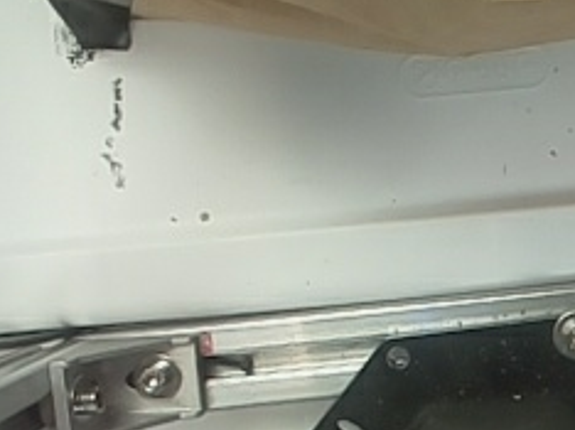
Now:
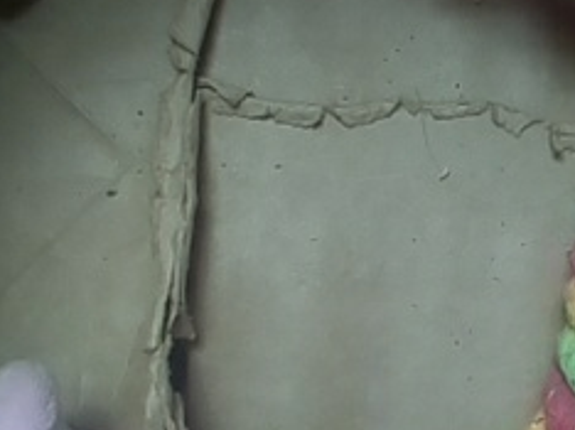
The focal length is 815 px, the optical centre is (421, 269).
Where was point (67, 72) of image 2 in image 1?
out of view
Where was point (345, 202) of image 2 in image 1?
out of view
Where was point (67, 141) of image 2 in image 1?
out of view
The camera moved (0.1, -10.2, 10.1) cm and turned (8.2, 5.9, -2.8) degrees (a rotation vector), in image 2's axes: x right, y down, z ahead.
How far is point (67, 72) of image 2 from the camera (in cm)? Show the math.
Same point in image 1: out of view, so can't triangulate
Depth ≈ 16.0 cm
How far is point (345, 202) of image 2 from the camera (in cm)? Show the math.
Same point in image 1: out of view, so can't triangulate
Depth ≈ 16.2 cm
